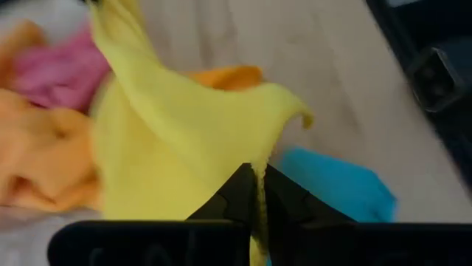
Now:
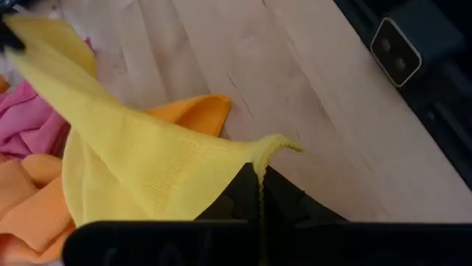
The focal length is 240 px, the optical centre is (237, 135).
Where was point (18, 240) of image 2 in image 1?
[32, 185]
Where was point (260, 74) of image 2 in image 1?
[299, 78]
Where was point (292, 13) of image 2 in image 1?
[338, 30]
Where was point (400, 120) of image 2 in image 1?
[424, 143]
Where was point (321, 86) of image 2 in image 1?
[355, 99]
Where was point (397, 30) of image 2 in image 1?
[443, 60]
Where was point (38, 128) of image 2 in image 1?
[70, 85]
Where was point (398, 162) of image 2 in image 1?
[416, 180]
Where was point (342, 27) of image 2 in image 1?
[383, 52]
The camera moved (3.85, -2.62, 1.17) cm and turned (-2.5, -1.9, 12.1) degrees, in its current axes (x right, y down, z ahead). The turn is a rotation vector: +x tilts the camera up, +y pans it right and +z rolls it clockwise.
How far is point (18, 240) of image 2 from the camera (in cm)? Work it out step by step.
Match in image 1: (32, 185)
Lens distortion: small
Without the rotation = (32, 185) rotated by (2.5, 1.9, -12.1) degrees = (61, 212)
Shift in x = 61 − 18 = 43 px
Pixels from centre = 61 − 237 = -176 px
Depth = (focal length × move right − pixels from centre × move ahead) / shift = (240 × 3.85 − (-176) × 1.17) / 43 = (924 − (-205.92)) / 43 = 1129.92 / 43 = 26.3 cm
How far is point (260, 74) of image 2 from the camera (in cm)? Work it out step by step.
Match in image 1: (299, 78)
Lens distortion: small
Without the rotation = (299, 78) rotated by (2.5, 1.9, -12.1) degrees = (294, 53)
Shift in x = 294 − 260 = 34 px
Pixels from centre = 294 − 237 = 57 px
Depth = (focal length × move right − pixels from centre × move ahead) / shift = (240 × 3.85 − 57 × 1.17) / 34 = (924 − 66.69) / 34 = 857.31 / 34 = 25.2 cm
